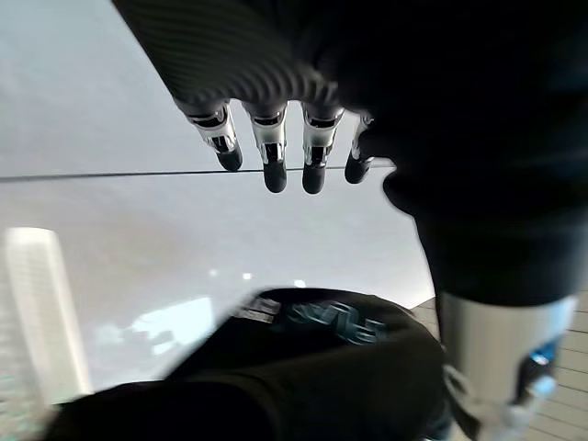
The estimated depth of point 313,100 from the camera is 10.2 centimetres.
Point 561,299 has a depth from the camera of 6.7 centimetres.
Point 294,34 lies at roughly 6.4 centimetres from the camera.
